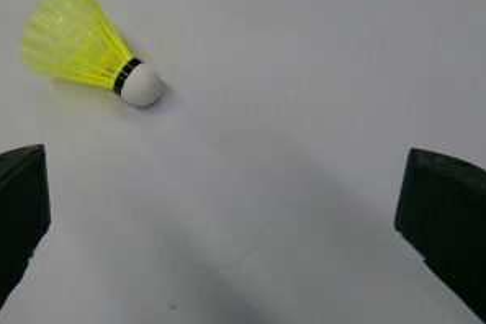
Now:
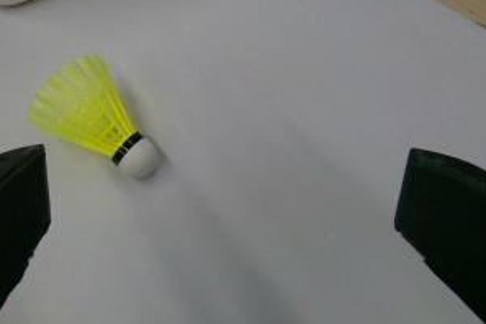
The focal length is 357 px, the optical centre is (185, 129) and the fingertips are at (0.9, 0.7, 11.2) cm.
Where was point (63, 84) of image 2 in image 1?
[54, 8]
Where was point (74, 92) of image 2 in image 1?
[67, 17]
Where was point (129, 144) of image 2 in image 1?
[129, 68]
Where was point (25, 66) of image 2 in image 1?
[11, 30]
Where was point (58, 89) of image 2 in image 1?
[49, 14]
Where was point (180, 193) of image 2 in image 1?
[186, 122]
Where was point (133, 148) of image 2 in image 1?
[133, 72]
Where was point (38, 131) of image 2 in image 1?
[33, 72]
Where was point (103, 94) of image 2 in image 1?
[97, 19]
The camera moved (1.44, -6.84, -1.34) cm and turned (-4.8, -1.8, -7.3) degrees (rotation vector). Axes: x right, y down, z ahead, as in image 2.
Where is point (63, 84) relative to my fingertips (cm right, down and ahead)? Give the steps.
Match in image 1: (54, 8)
Lens distortion: small
Corrected for the turn = (54, 8) rotated by (4.8, 1.8, 7.3) degrees = (81, -40)
Parallax in y = -40 − 84 = -124 px
Pixels from centre = -40 − 129 = -169 px
Depth = (focal length × move down − pixels from centre × move ahead) ÷ parallax = (357 × (-6.84) − (-169) × (-1.34)) ÷ (-124) = (-2441.88 − 226.46) ÷ (-124) = -2668.34 ÷ (-124) = 21.5 cm
Right of the camera = (x − centre x) × depth ÷ focal length = (63 − 185) × 21.5 ÷ 357 = -7.3 cm
Down from the camera = (y − centre y) × depth ÷ focal length = (84 − 129) × 21.5 ÷ 357 = -2.7 cm
From the fingertips = (right, down, depth) − fingertips = (-7.3, -2.7, 21.5) − (0.9, 0.7, 11.2) = (-8.2, -3.4, 10.3) cm
Between the fingers? no
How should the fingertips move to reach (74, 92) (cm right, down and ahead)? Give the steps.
Match in image 1: (67, 17)
Lens distortion: small
Corrected for the turn = (67, 17) rotated by (4.8, 1.8, 7.3) degrees = (93, -29)
Parallax in y = -29 − 92 = -121 px
Pixels from centre = -29 − 129 = -158 px
Depth = (focal length × move down − pixels from centre × move ahead) ÷ parallax = (357 × (-6.84) − (-158) × (-1.34)) ÷ (-121) = (-2441.88 − 211.72) ÷ (-121) = -2653.6 ÷ (-121) = 21.9 cm
Right of the camera = (x − centre x) × depth ÷ focal length = (74 − 185) × 21.9 ÷ 357 = -6.8 cm
Down from the camera = (y − centre y) × depth ÷ focal length = (92 − 129) × 21.9 ÷ 357 = -2.3 cm
From the fingertips = (right, down, depth) − fingertips = (-6.8, -2.3, 21.9) − (0.9, 0.7, 11.2) = (-7.7, -3.0, 10.7) cm
Between the fingers? no
